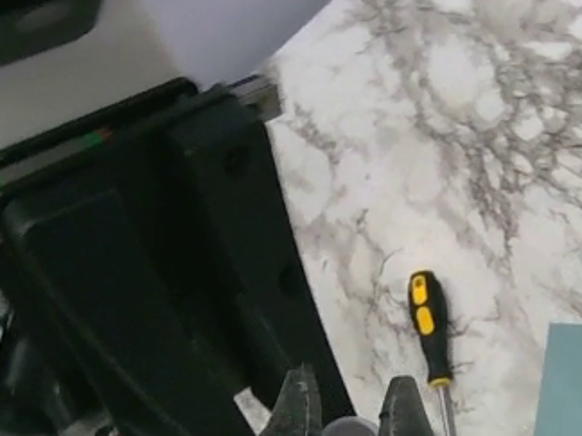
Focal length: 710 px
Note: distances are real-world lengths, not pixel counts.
How far is it from pixel (126, 314) over to pixel (327, 316)? Tell me briefly.
The straight-line distance between pixel (126, 314) and pixel (327, 316) is 404 mm.
From where the camera is, is pixel (568, 160) the more distant one compared to pixel (103, 336)? (Y/N)
Y
From where the camera sits, does pixel (327, 316) lie nearer than pixel (263, 83)? (Y/N)
N
Quick one: depth of pixel (133, 293)? Tell me briefly.
The depth of pixel (133, 293) is 158 mm.
Find the distance between pixel (142, 435) and the camera. Tell me briefly.
By my estimate, pixel (142, 435) is 184 mm from the camera.
Where along the depth axis is pixel (126, 314), counting from the camera? Tell me briefly.
The depth of pixel (126, 314) is 158 mm.
